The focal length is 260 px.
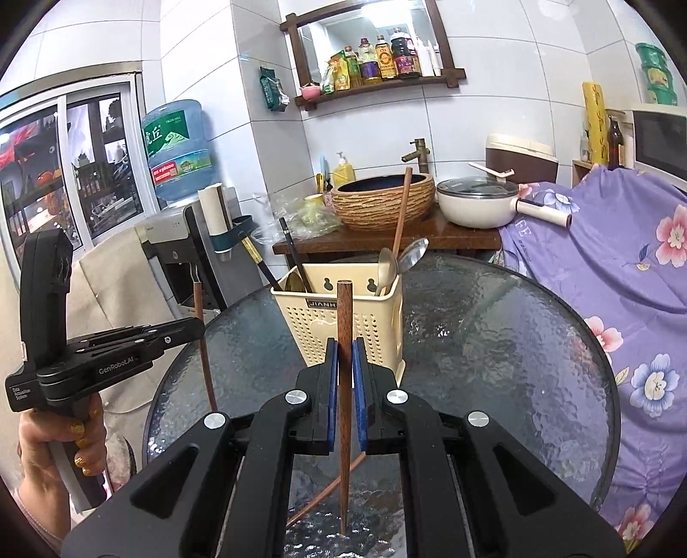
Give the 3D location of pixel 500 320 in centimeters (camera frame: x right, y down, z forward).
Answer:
(26.8, 7.4, 38.9)

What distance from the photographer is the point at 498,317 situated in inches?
15.60

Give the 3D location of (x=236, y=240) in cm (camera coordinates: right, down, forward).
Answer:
(-37.8, -12.9, 88.1)

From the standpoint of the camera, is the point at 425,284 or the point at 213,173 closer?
the point at 425,284

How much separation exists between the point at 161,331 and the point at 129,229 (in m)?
1.03

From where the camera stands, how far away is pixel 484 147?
922mm

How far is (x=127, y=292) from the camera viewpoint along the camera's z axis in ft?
2.65

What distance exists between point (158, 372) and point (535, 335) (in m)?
1.32

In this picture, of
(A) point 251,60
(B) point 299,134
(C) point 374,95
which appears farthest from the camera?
(B) point 299,134

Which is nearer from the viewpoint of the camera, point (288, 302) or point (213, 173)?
point (288, 302)

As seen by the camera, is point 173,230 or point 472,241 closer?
point 472,241

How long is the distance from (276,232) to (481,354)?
2.662 feet

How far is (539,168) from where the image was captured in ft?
2.25

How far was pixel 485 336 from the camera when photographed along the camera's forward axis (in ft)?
1.21

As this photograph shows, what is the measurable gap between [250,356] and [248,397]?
0.10m

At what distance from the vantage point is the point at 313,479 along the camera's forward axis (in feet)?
0.74

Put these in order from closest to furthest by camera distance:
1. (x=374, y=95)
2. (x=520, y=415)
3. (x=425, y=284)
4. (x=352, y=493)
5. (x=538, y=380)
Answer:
(x=352, y=493)
(x=520, y=415)
(x=538, y=380)
(x=425, y=284)
(x=374, y=95)

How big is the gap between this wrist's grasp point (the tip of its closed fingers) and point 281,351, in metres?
0.34

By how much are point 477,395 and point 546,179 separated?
2.835 feet

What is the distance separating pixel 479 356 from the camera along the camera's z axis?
0.34 m

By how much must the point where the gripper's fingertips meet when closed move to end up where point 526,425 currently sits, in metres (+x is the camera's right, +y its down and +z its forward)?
(0.214, 0.138, 0.088)

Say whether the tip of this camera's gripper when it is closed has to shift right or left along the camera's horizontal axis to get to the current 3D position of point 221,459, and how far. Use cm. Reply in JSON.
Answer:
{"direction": "left", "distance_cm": 3.4}

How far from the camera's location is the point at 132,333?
17.4 cm

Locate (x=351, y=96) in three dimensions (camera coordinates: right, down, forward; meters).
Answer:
(0.040, -0.818, 1.000)

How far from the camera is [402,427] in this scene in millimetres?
69

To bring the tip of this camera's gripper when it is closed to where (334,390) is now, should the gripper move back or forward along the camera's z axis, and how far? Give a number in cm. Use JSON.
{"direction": "back", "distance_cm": 4.6}

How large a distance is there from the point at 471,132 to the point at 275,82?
841mm
